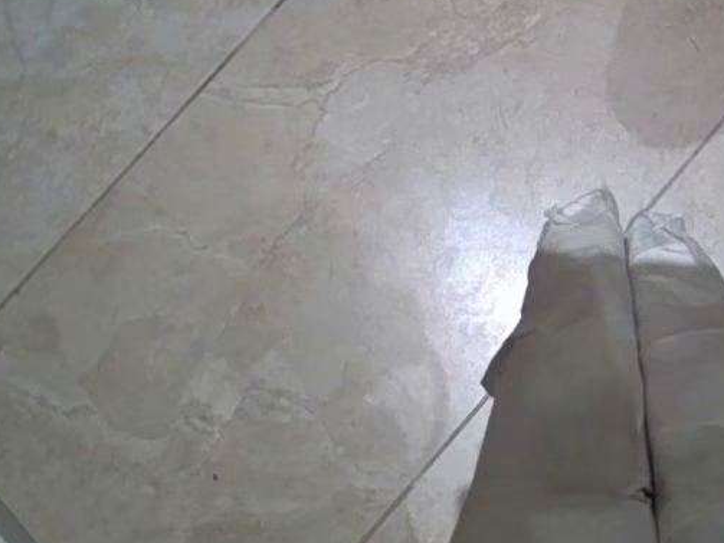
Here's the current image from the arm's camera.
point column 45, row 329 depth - 794 mm
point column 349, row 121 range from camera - 768 mm
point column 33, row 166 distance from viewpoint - 807 mm
